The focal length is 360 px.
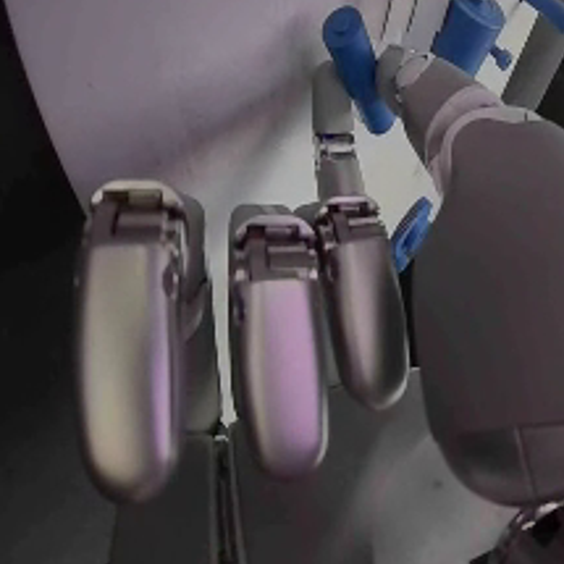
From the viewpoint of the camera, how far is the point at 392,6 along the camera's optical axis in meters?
0.109

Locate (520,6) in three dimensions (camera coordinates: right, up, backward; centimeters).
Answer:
(17.8, 16.9, -19.0)

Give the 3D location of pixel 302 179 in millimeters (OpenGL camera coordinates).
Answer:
(10, 41, -175)

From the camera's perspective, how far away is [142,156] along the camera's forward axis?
4.23 inches

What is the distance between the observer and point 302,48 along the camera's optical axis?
0.117m

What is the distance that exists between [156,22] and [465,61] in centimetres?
12.9

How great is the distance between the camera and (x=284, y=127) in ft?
0.459

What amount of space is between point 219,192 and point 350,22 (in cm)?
7.3

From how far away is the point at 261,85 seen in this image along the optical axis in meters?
0.118

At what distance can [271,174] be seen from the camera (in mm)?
156

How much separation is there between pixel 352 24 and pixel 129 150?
0.077 meters

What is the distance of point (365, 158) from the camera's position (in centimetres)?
20.5

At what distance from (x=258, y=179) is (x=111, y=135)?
0.228 ft

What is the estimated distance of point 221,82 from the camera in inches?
4.22

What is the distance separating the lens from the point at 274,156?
0.488ft

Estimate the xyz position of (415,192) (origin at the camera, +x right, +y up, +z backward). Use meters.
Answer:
(0.127, 0.067, -0.317)
